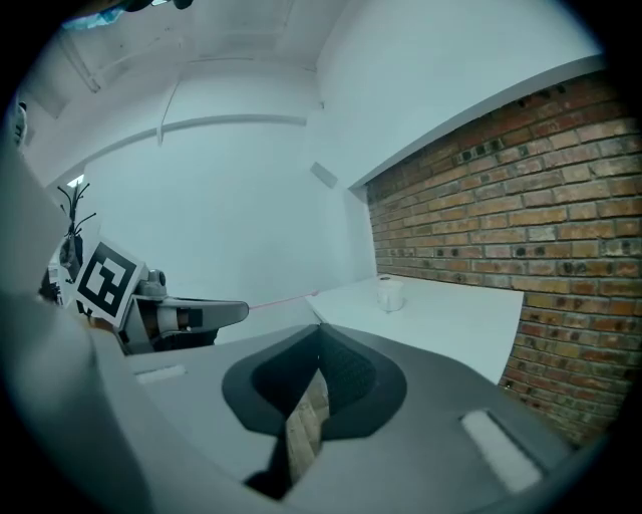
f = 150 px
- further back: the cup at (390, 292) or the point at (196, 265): point at (196, 265)
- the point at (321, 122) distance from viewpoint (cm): 105.7
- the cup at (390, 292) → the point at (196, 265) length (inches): 43.1
